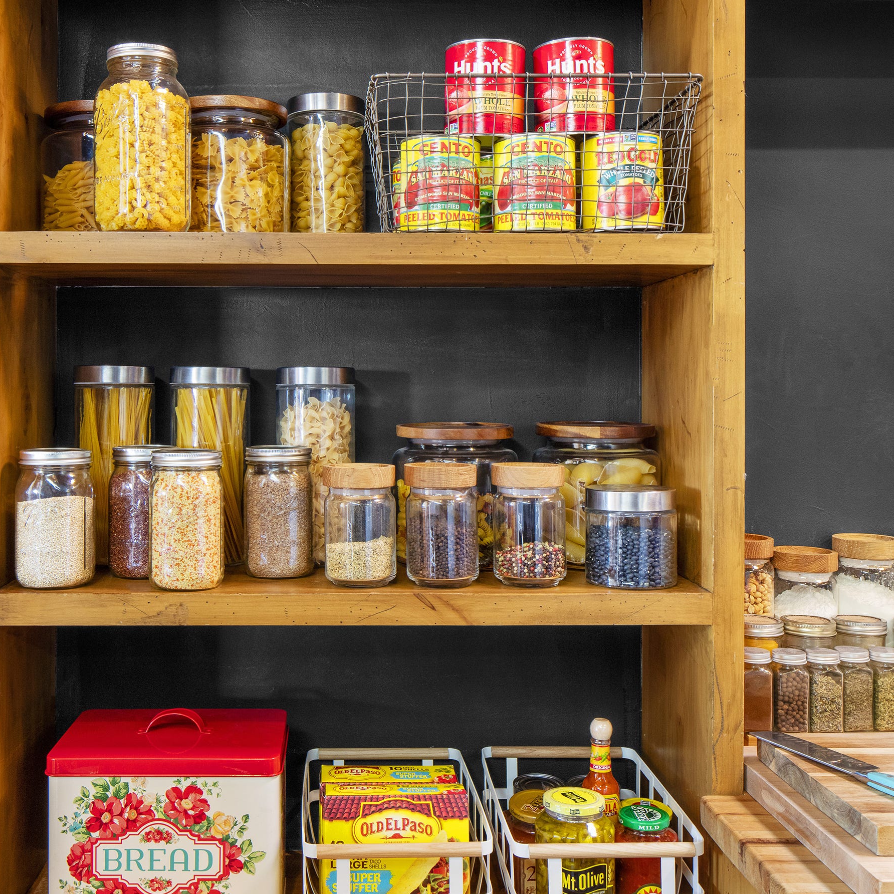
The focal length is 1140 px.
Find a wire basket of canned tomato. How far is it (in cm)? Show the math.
Position in the image: (531, 147)
Endpoints: (371, 147), (688, 147)
Size in pixels = 688 - 371 = 317 px
True size ~ 37.4 cm
Depth = focal length * true size / size in pixels = 1140 * 37.4 / 317 = 134.5 cm
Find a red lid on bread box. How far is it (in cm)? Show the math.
Position in the image: (173, 742)
Endpoints: (52, 748), (285, 739)
Size in pixels = sqrt((285 - 52)**2 + (748 - 739)**2) = 233 px
True size ~ 27.4 cm
Depth = focal length * true size / size in pixels = 1140 * 27.4 / 233 = 134.1 cm
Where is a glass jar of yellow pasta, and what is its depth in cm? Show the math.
Position in the image: (218, 431)
Endpoints: (202, 368), (240, 563)
Size in pixels = sqrt((240 - 202)**2 + (563 - 368)**2) = 199 px
True size ~ 25.8 cm
Depth = focal length * true size / size in pixels = 1140 * 25.8 / 199 = 147.8 cm
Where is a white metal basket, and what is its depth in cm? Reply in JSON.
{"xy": [395, 852], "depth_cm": 124.8}
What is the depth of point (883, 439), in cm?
161.7
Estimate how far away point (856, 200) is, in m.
1.61
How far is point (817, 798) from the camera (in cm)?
120.0
